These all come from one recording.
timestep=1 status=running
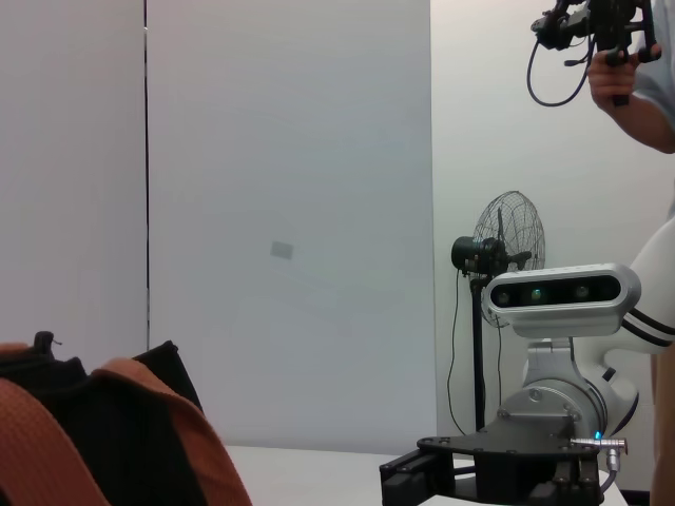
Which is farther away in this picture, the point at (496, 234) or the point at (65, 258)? point at (496, 234)
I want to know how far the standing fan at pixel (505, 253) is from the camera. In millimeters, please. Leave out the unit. 2511
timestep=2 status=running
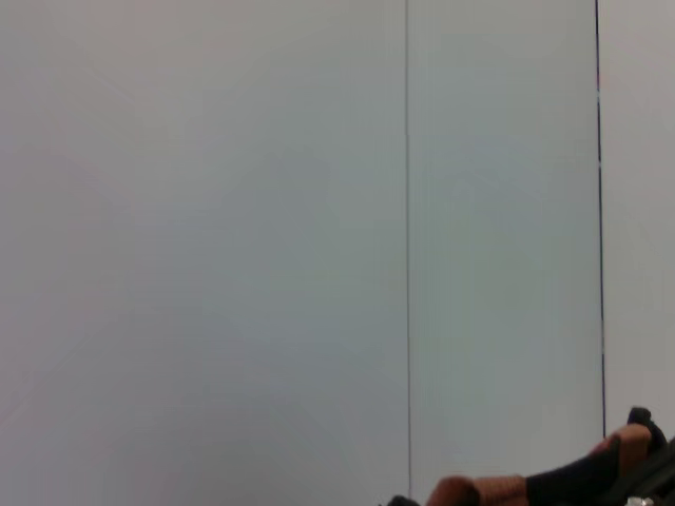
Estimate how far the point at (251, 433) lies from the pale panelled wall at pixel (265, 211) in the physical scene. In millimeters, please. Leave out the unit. 153
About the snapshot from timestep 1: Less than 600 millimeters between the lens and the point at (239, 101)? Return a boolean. False
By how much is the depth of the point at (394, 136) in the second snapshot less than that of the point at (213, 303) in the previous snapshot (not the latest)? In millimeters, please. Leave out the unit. 350
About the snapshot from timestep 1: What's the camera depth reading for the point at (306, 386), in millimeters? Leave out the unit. 861
